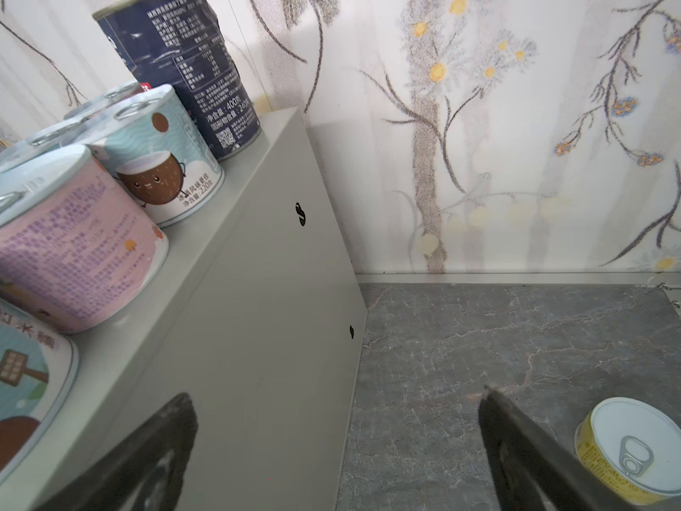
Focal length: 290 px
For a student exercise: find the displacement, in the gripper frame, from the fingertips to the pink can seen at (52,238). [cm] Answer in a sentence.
To bring the fingertips to the pink can seen at (52,238), the gripper must move 12.2 centimeters to the left, 3.4 centimeters up and 5.2 centimeters forward.
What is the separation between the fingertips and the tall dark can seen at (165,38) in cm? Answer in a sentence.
The Euclidean distance from the gripper fingertips to the tall dark can seen at (165,38) is 23.3 centimeters.
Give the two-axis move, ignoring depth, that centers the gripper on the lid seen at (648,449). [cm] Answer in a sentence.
To center the lid seen at (648,449) on the tool axis, the gripper moves 29.5 centimeters to the right and 19.7 centimeters down.
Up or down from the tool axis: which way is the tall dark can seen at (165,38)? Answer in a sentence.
For pointing at the tall dark can seen at (165,38), the required vertical shift in the tool frame is up.
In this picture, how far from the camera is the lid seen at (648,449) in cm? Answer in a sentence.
The distance between the camera and the lid seen at (648,449) comes out to 27.2 centimeters.
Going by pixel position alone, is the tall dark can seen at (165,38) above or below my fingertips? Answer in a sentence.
The tall dark can seen at (165,38) appears above the fingertips in the photo.
